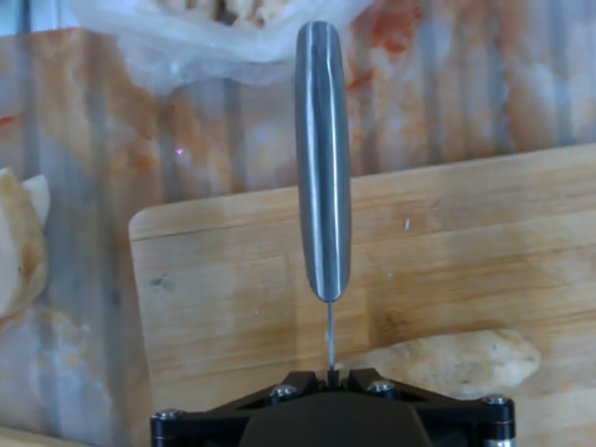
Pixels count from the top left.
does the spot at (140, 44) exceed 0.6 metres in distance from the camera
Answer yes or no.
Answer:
No
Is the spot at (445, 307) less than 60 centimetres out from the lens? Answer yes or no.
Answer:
Yes
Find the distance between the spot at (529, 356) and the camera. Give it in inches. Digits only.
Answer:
12
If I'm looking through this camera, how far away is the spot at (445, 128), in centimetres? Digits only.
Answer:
34
